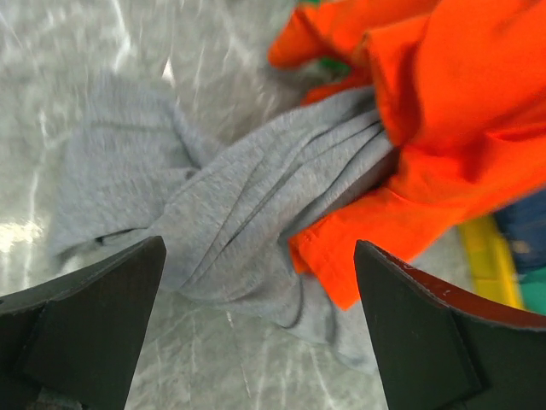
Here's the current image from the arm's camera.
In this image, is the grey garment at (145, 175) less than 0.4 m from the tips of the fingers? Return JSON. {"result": true}
